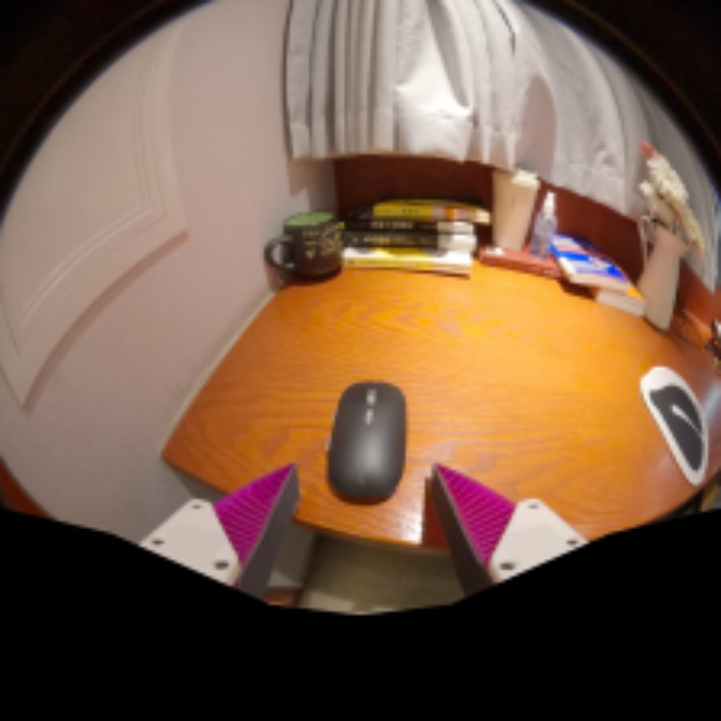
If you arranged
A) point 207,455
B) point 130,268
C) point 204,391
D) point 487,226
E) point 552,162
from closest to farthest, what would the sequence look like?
1. point 130,268
2. point 207,455
3. point 204,391
4. point 552,162
5. point 487,226

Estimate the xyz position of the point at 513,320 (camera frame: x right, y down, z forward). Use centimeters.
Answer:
(20.2, -5.2, 33.3)

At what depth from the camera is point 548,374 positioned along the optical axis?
0.857ft

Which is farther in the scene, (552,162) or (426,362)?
(552,162)

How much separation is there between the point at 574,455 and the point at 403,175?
1.929 ft

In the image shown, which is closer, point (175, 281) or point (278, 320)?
point (175, 281)

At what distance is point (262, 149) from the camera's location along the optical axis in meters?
0.29

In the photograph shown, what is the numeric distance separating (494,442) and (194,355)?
0.31m

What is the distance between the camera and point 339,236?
402mm

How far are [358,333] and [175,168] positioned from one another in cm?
28.4

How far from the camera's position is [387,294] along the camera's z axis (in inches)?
15.40

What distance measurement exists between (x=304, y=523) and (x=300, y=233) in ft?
1.16

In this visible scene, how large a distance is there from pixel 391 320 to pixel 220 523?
0.30 meters

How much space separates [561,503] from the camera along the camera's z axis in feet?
0.53

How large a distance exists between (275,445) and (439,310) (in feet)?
0.85

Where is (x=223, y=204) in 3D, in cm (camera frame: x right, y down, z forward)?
(-16.2, -18.2, 26.5)

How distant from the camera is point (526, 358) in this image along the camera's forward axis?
28.2 cm

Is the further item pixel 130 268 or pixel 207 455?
pixel 207 455

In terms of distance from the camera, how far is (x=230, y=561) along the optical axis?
0.205 feet

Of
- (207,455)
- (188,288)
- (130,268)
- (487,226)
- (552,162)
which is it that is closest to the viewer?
(130,268)

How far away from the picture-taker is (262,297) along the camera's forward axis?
0.39 m

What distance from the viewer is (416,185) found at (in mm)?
515

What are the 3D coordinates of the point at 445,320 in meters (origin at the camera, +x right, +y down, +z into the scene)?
(0.106, -0.049, 0.341)
